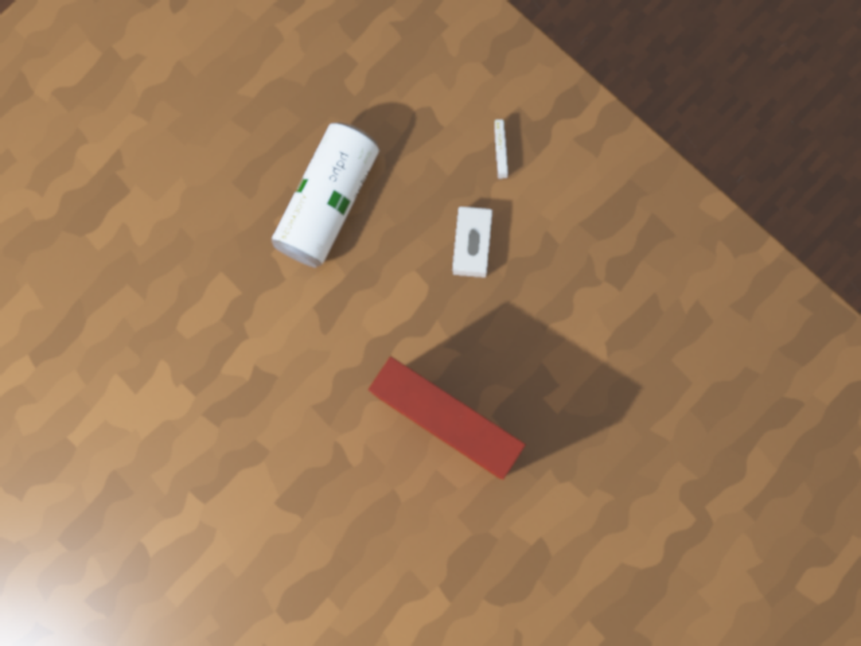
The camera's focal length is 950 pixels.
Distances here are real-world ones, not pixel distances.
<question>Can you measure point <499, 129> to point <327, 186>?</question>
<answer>18 cm</answer>
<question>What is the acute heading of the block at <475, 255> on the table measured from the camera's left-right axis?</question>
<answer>84°</answer>
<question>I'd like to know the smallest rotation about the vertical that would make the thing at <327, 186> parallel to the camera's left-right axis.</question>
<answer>65°</answer>
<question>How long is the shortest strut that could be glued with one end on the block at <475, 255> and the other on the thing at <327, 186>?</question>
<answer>9 cm</answer>
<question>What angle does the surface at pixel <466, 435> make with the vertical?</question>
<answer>90°</answer>
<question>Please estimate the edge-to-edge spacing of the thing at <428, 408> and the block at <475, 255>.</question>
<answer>11 cm</answer>
